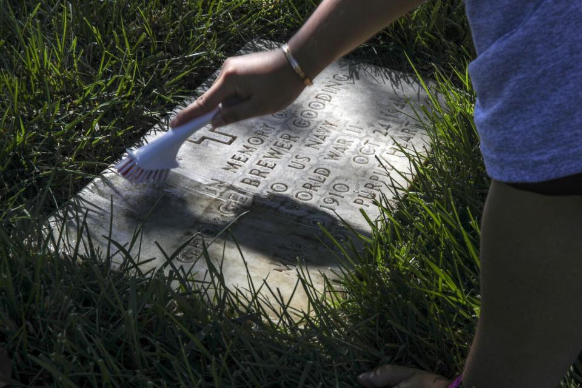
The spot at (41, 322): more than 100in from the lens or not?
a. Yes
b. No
b.
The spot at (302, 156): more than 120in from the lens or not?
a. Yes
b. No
b.
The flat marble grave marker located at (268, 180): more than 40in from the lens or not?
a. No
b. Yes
b.
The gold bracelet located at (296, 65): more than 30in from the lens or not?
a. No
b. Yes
b.
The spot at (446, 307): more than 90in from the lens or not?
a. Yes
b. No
b.
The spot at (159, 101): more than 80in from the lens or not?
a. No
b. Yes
a.
